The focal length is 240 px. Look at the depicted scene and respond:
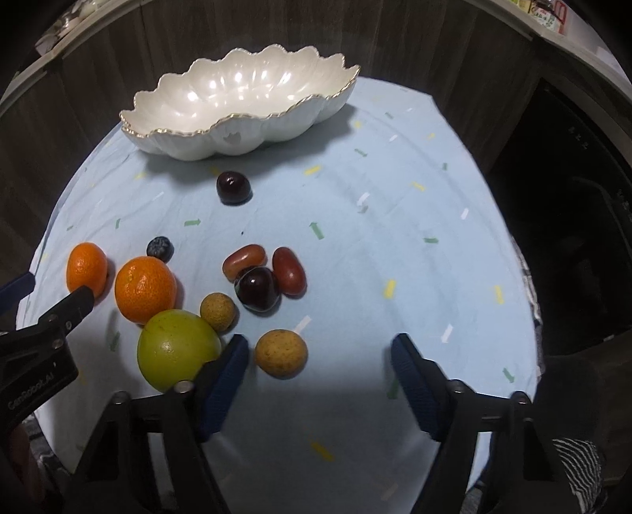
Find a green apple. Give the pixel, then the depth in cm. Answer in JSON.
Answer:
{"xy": [177, 348], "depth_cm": 9.6}

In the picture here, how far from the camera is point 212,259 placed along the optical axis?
0.162m

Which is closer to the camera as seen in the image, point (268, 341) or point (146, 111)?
point (268, 341)

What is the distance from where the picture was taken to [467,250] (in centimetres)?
17.1

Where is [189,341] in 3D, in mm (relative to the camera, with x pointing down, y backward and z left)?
(32, -100, 62)

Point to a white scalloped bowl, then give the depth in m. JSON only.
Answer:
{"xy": [237, 106], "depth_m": 0.261}

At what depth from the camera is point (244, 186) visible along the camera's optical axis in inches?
7.03

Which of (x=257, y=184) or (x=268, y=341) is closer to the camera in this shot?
(x=268, y=341)

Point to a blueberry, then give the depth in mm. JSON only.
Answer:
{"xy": [160, 248], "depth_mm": 153}

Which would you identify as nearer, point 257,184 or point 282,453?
point 282,453

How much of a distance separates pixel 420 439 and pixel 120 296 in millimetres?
203

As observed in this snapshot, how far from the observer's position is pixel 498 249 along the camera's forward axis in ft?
0.560

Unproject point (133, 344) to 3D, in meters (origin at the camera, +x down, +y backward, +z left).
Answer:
(0.049, -0.127, 0.128)

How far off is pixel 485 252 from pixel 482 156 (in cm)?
66.3

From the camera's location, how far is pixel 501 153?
51.7 cm

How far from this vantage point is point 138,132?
0.575 ft

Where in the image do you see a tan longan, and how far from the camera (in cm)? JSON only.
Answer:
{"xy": [280, 353], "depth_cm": 11.6}

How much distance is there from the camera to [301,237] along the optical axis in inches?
6.81

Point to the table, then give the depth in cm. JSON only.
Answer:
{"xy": [454, 263], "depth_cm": 16.6}

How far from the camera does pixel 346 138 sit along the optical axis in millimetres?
233

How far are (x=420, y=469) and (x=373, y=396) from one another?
0.061 meters

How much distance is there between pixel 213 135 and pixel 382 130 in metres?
0.191
